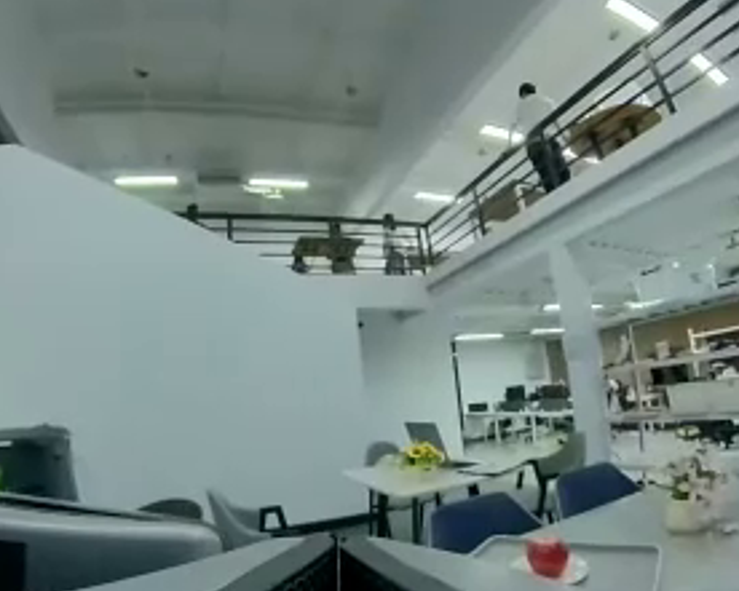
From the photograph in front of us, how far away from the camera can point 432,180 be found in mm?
6930

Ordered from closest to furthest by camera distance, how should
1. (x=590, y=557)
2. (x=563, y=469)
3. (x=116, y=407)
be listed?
(x=590, y=557) → (x=563, y=469) → (x=116, y=407)

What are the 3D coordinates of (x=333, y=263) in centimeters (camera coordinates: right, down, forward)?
(-48.2, -43.5, 544.4)

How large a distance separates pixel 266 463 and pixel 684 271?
3.484 meters

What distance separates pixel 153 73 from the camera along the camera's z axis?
15.258 feet

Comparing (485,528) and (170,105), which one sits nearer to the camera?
(485,528)

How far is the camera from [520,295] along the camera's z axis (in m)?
6.166

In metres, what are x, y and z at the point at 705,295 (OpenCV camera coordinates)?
(2.480, -0.060, 2.566)

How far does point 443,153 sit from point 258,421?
5041 millimetres

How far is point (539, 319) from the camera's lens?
7.065 m

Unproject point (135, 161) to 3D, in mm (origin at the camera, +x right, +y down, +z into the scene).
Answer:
(-3823, -2308, 6018)

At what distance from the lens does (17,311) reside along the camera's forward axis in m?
2.400

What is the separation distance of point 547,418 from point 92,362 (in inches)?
286.75

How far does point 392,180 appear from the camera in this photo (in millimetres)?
6461

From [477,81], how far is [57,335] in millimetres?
5030

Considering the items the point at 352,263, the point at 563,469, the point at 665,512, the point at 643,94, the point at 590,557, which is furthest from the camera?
the point at 352,263

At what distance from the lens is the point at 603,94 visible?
3422 millimetres

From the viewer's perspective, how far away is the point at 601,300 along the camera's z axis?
525.7 centimetres

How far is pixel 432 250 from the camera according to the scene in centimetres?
604.9

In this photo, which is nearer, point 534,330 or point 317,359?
point 317,359

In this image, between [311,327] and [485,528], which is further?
[311,327]

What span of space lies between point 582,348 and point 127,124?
6.523 metres

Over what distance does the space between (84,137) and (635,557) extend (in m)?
7.405
